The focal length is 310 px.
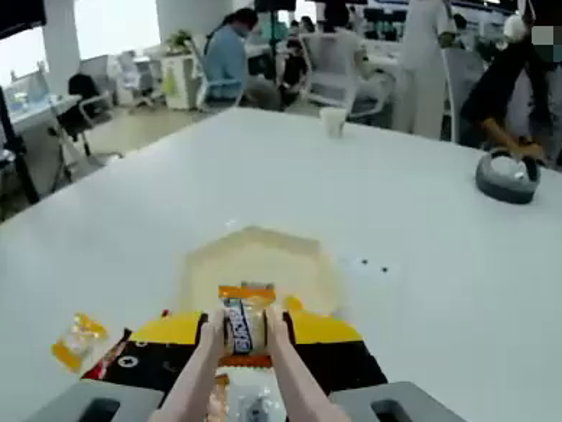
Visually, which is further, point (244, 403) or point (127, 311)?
point (127, 311)

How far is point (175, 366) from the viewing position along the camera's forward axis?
0.238 ft

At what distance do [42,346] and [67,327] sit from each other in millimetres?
26

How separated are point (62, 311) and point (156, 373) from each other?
160mm

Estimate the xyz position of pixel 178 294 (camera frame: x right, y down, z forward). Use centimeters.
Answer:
(-6.7, 5.7, 19.2)

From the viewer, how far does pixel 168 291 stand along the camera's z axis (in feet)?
0.63

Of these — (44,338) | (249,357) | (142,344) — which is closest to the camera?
(142,344)

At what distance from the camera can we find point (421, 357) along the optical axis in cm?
17.0

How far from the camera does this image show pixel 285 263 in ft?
0.69

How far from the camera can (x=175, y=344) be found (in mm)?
83

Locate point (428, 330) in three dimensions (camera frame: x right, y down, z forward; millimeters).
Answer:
(101, 84, 181)

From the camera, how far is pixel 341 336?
0.298ft

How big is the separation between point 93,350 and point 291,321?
0.14 meters

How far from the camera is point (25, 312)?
6.29 inches

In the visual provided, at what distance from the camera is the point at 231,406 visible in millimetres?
153

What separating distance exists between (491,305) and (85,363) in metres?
0.29

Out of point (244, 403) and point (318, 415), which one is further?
point (244, 403)

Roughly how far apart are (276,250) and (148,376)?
6.07 inches

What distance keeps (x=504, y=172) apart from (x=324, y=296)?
25.1 centimetres

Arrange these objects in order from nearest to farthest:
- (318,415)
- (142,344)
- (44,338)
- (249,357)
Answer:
(318,415)
(142,344)
(249,357)
(44,338)

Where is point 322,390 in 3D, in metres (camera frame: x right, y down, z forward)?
(0.011, 0.044, 0.064)

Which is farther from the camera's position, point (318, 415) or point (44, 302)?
point (44, 302)

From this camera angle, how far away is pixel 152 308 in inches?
7.22
